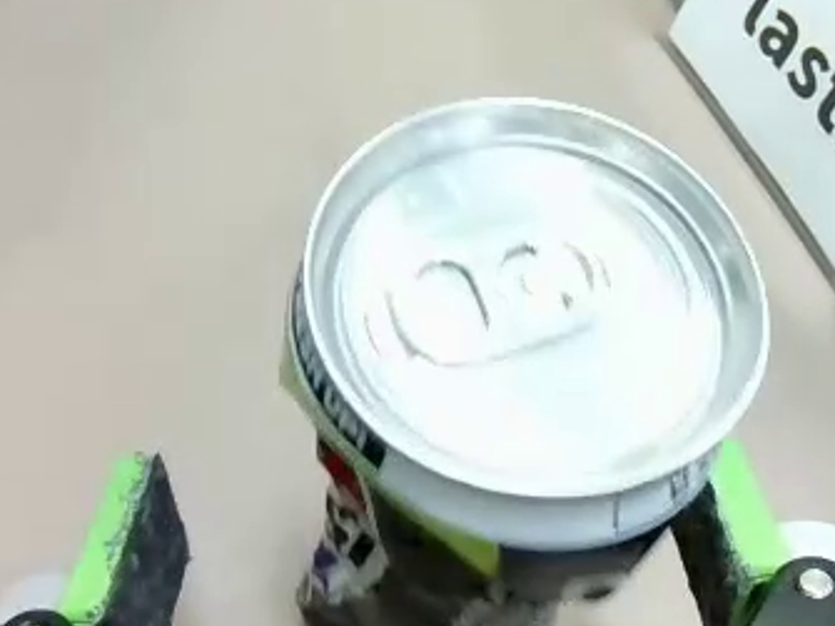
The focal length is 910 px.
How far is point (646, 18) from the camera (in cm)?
32.5
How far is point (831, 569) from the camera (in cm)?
9.5
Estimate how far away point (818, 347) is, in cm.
24.0
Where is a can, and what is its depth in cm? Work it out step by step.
Location: (524, 350)
Opposite edges: (307, 240), (656, 537)
Size in pixels = sqrt((656 - 307)^2 + (537 - 240)^2) = 458 px
True size: about 5.0 cm
Depth = focal length * true size / size in pixels = 910 * 5.0 / 458 = 9.9 cm
